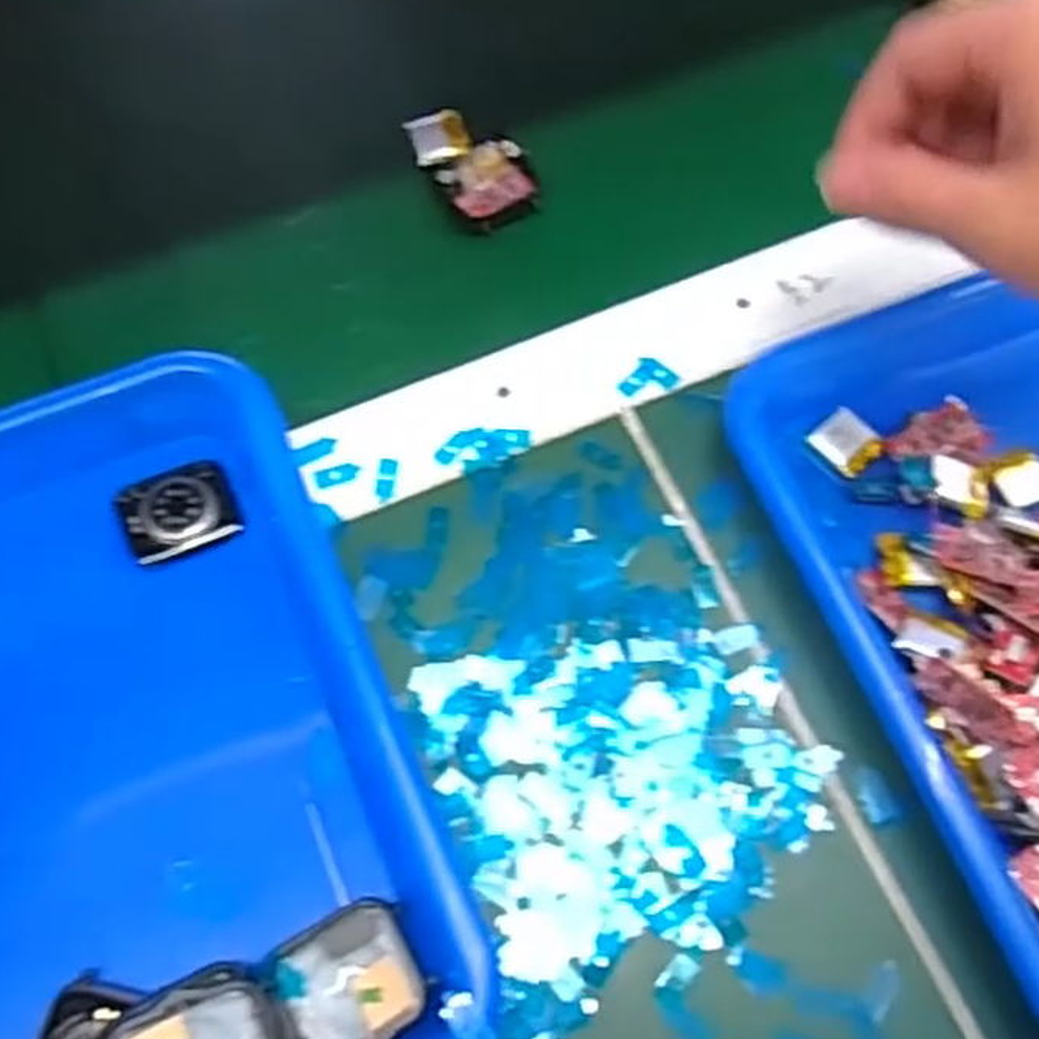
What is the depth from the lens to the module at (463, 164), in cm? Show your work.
Opposite edges: (437, 111), (514, 221)
Actual size across the view ≈ 5.3 cm
Apparent size = √((514 − 437)² + (221 − 111)²) = 134 px
Focal length ≈ 1070 px
Depth = focal length × actual size / apparent size = 1070 × 5.3 / 134 = 42.3 cm
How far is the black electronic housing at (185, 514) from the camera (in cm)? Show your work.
Opposite edges: (122, 534), (232, 490)
Actual size across the view ≈ 4.1 cm
Apparent size = √((232 − 122)² + (534 − 490)²) = 118 px
Depth = focal length × actual size / apparent size = 1070 × 4.1 / 118 = 37.2 cm
